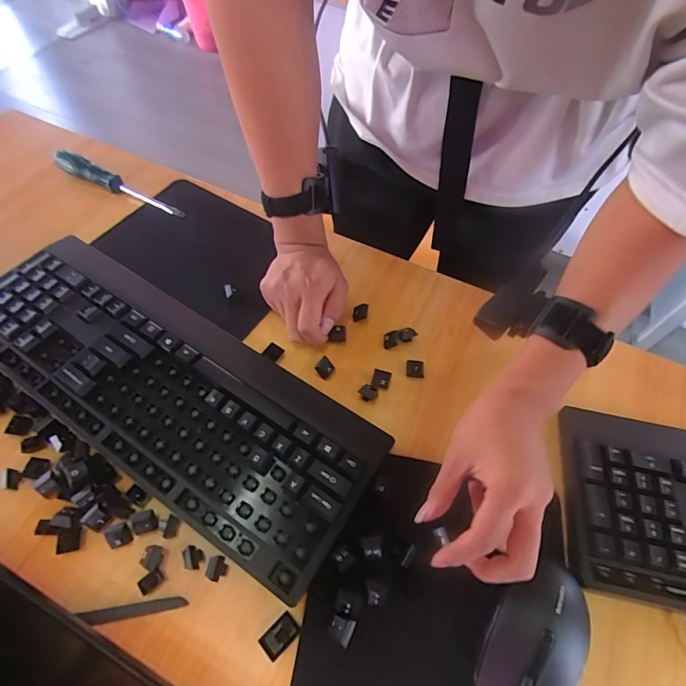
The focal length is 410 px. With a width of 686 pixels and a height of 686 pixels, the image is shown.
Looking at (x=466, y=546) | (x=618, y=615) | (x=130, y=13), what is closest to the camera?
(x=466, y=546)

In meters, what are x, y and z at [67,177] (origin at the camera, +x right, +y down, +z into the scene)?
(-0.366, -0.220, 0.545)

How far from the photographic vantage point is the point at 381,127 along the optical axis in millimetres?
459

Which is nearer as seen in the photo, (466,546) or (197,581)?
(466,546)

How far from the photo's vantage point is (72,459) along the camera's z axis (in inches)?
13.82

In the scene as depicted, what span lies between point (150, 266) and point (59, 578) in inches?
12.28

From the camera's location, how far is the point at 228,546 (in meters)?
0.32

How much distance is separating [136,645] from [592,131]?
1.908ft

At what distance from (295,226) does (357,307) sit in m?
0.11

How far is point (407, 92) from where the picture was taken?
1.381 feet

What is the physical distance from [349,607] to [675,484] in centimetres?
28.8

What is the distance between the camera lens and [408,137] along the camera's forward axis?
0.45 metres

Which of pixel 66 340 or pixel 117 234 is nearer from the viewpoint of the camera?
pixel 66 340

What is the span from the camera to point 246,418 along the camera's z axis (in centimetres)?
36.2

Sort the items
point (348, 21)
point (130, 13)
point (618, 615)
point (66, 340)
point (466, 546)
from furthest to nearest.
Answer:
1. point (130, 13)
2. point (348, 21)
3. point (66, 340)
4. point (618, 615)
5. point (466, 546)

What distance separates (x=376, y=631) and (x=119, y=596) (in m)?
0.20

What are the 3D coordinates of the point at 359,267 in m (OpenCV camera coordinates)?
(0.019, -0.090, 0.490)

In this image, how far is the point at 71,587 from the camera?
314 mm

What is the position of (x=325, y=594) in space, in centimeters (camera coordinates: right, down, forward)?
(-1.3, 19.1, 31.2)

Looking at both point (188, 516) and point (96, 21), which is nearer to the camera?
point (188, 516)

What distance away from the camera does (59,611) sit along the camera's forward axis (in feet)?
1.00

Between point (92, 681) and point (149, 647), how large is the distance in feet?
0.13

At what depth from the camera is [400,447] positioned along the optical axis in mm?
385
